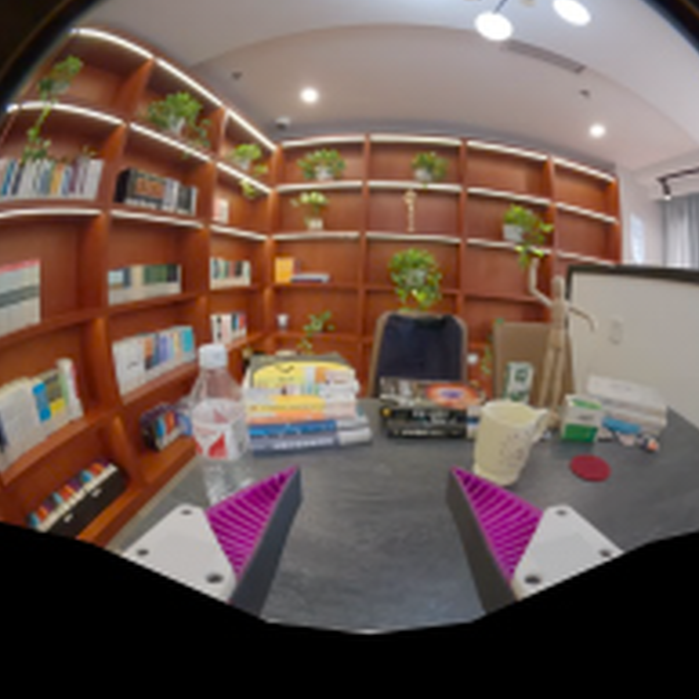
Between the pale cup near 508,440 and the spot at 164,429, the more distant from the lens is the spot at 164,429.
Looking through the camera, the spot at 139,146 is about 1.11 m away.
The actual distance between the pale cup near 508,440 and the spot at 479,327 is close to 2.38 m.
